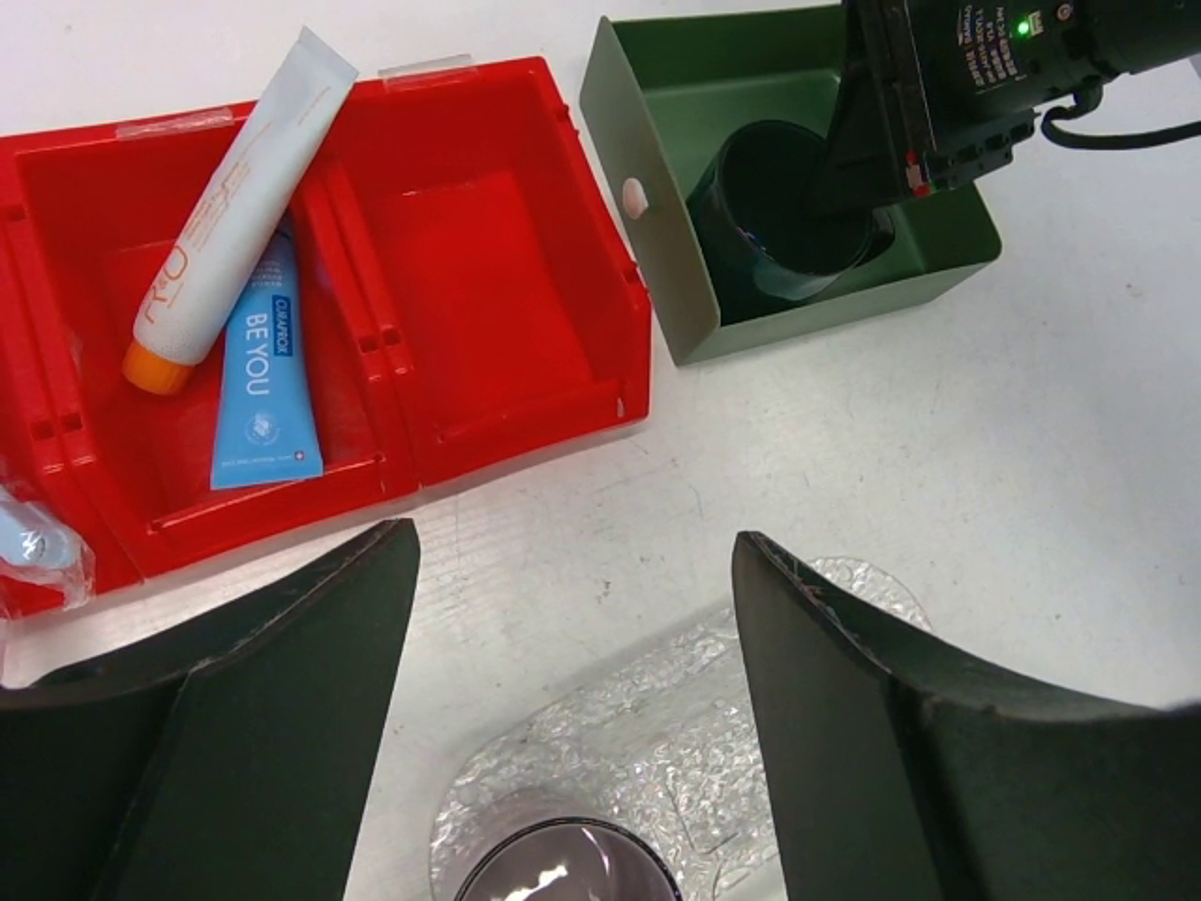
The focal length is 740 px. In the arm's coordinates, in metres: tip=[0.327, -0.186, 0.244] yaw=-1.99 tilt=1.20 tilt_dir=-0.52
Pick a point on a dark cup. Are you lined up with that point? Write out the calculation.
Dark cup: pixel (563, 866)
Spot straight below the gripper: (477, 624)
Gap right in the image ~ 0.032 m
Gap up in the image ~ -0.093 m
Image right, in the arm's axes = (cos(yaw), sin(yaw)) = (cos(-1.99), sin(-1.99)) = (-0.407, -0.913)
Image up, in the arm's axes = (-sin(yaw), cos(yaw)) = (0.913, -0.407)
Move = gap right * image right + gap up * image up = 0.032 * (-0.407, -0.913) + (-0.093) * (0.913, -0.407) = (-0.098, 0.009) m
Target = tip + move = (0.327, -0.186) + (-0.098, 0.009) = (0.229, -0.177) m
Length of the move = sqrt((-0.098)**2 + 0.009**2) = 0.098 m
Lined up (within 0.02 m)? 0.098 >= 0.02, so no
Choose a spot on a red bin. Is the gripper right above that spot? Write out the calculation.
Red bin: pixel (507, 282)
Spot straight below the gripper: (477, 624)
Gap right in the image ~ 0.006 m
Gap up in the image ~ 0.184 m
Image right, in the arm's axes = (cos(yaw), sin(yaw)) = (cos(-1.99), sin(-1.99)) = (-0.407, -0.913)
Image up, in the arm's axes = (-sin(yaw), cos(yaw)) = (0.913, -0.407)
Move = gap right * image right + gap up * image up = 0.006 * (-0.407, -0.913) + 0.184 * (0.913, -0.407) = (0.166, -0.080) m
Target = tip + move = (0.327, -0.186) + (0.166, -0.080) = (0.493, -0.266) m
Length of the move = sqrt(0.166**2 + (-0.080)**2) = 0.184 m
Lined up (within 0.02 m)? 0.184 >= 0.02, so no
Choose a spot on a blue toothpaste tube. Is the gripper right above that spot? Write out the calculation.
Blue toothpaste tube: pixel (261, 385)
Spot straight below the gripper: (477, 624)
Gap right in the image ~ -0.104 m
Gap up in the image ~ 0.097 m
Image right, in the arm's axes = (cos(yaw), sin(yaw)) = (cos(-1.99), sin(-1.99)) = (-0.407, -0.913)
Image up, in the arm's axes = (-sin(yaw), cos(yaw)) = (0.913, -0.407)
Move = gap right * image right + gap up * image up = -0.104 * (-0.407, -0.913) + 0.097 * (0.913, -0.407) = (0.131, 0.055) m
Target = tip + move = (0.327, -0.186) + (0.131, 0.055) = (0.458, -0.131) m
Length of the move = sqrt(0.131**2 + 0.055**2) = 0.142 m
Lined up (within 0.02 m)? 0.142 >= 0.02, so no
